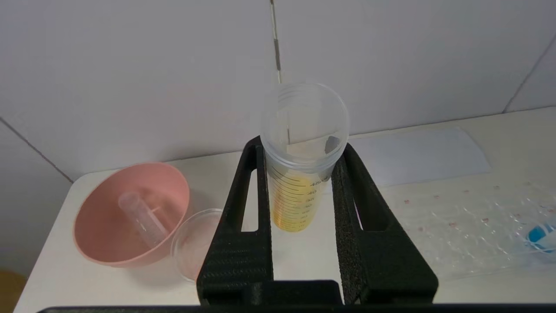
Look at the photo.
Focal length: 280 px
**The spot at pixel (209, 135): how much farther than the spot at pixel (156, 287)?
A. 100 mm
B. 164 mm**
A

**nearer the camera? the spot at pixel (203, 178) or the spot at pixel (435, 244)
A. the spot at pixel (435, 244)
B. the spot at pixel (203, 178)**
A

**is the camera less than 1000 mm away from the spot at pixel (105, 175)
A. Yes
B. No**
A

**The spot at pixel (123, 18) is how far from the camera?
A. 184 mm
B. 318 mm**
B

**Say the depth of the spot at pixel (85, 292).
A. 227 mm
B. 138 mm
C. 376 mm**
C

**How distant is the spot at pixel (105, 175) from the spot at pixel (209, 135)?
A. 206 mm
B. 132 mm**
A

